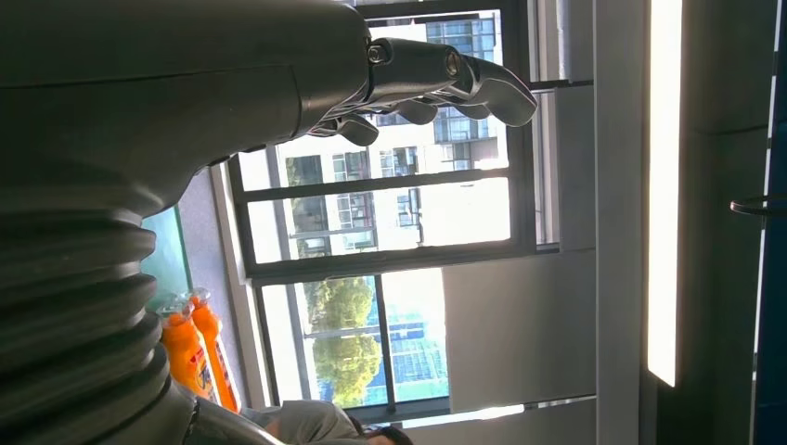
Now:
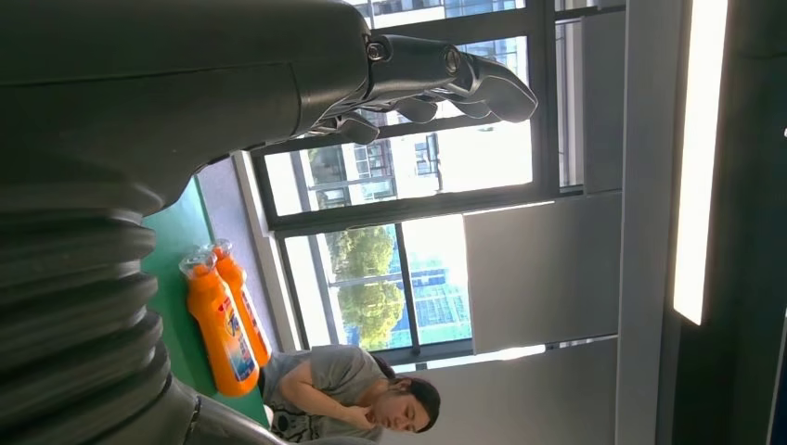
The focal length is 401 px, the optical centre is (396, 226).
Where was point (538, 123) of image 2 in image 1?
[516, 183]
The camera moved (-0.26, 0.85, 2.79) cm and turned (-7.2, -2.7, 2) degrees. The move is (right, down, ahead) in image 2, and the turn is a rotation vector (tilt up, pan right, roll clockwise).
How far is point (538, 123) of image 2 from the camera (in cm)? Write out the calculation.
Same point in image 1: (516, 183)
Lens distortion: small
With the camera's turn undone = (516, 183) rotated by (7.2, 2.7, -2) degrees = (537, 125)
Shift in y = 125 - 123 = 2 px, too small to triangulate
Estimated depth ~ 314.7 cm
